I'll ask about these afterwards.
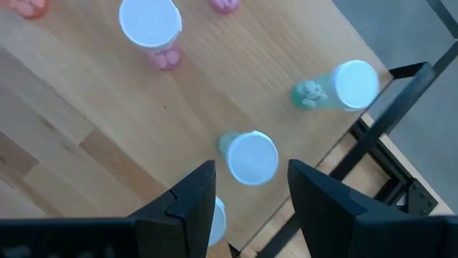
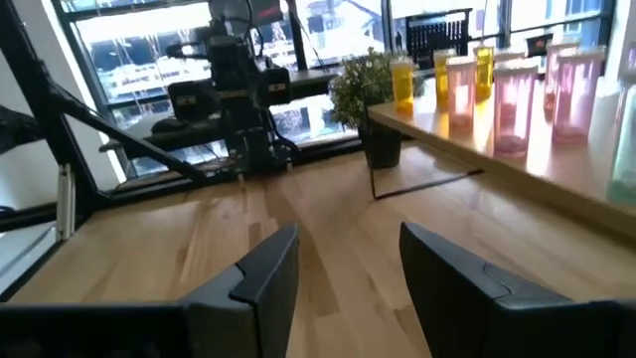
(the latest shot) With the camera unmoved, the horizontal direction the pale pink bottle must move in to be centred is left.
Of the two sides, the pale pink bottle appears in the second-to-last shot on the left.
